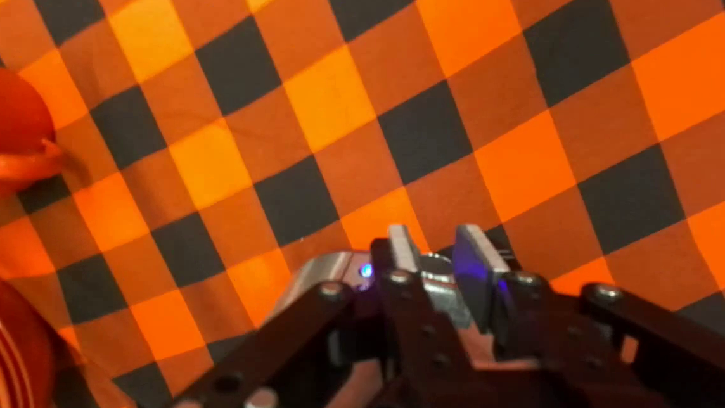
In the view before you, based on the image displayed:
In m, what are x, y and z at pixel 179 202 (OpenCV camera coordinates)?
(-0.113, -0.001, 0.284)

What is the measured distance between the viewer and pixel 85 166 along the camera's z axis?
0.957 ft

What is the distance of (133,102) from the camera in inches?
10.92

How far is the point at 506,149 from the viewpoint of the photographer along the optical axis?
24.3cm

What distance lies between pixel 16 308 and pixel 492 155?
29.9cm

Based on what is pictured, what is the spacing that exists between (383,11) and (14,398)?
0.295 meters

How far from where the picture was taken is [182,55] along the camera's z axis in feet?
0.871

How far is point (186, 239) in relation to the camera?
288 millimetres

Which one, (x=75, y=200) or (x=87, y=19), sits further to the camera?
(x=75, y=200)

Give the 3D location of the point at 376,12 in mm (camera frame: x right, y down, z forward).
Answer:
(7, -99, 241)

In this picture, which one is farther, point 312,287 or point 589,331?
point 312,287

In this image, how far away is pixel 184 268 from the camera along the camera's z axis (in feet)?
0.957

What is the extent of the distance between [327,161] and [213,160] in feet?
0.231

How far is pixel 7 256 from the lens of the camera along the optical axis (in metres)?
0.311

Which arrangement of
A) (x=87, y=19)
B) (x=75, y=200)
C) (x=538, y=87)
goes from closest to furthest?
(x=538, y=87), (x=87, y=19), (x=75, y=200)

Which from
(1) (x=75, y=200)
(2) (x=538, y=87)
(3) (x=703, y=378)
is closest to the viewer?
(3) (x=703, y=378)

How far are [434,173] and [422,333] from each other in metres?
0.163

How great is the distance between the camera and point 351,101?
253mm

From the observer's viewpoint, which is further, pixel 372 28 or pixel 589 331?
pixel 372 28

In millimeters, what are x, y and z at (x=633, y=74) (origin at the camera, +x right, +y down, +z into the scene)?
(128, -62, 226)

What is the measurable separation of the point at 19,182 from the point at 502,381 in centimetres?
31.2

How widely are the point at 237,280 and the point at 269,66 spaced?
0.130 meters

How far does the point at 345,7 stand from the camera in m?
0.244
